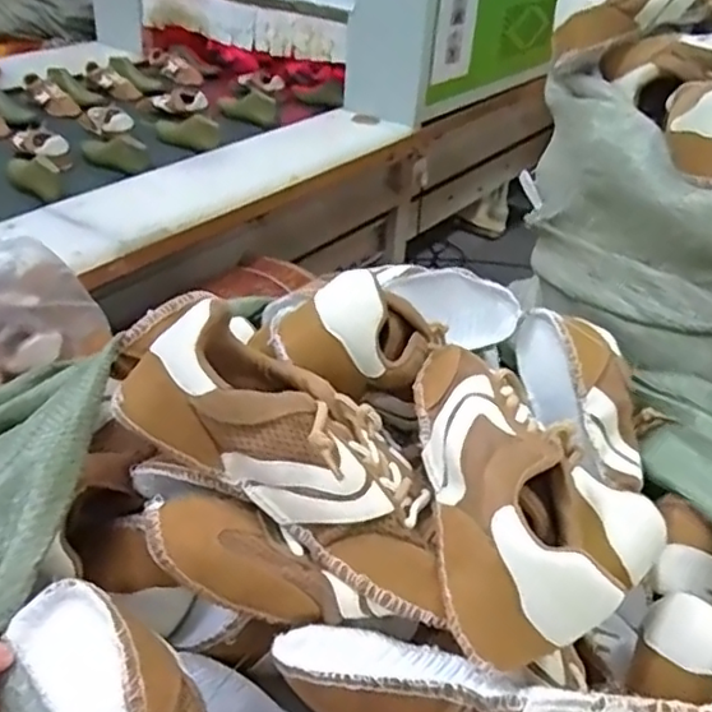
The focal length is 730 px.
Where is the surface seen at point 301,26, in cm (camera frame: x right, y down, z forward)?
(-15.2, -92.7, 206.3)

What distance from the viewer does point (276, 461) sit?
1.202 feet

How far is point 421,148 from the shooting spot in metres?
2.391

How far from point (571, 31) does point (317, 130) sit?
4.223 feet

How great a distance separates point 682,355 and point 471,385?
0.922ft

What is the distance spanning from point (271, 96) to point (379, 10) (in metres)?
0.386

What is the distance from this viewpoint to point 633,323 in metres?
0.631

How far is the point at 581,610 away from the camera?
0.335 meters

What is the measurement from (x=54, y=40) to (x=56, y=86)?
0.722 metres

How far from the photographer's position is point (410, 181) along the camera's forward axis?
96.31 inches

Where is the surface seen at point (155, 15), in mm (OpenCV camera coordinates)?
(-657, -1112, 2399)

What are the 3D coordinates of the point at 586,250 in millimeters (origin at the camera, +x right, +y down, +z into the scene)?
(219, -100, 697)

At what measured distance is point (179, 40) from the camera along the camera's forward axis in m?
2.443

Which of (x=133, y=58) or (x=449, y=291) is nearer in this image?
(x=449, y=291)

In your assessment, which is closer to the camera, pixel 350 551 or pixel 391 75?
pixel 350 551

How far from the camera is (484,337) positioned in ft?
1.933

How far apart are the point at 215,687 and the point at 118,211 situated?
131.5 cm

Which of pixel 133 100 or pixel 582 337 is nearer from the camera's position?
pixel 582 337

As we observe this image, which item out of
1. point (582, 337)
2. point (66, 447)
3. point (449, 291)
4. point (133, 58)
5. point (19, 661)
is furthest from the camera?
point (133, 58)

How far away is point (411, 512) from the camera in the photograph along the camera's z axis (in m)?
0.394

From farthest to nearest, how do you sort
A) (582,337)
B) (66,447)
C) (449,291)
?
(449,291)
(582,337)
(66,447)

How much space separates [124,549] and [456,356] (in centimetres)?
22.8

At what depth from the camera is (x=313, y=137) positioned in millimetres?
1911
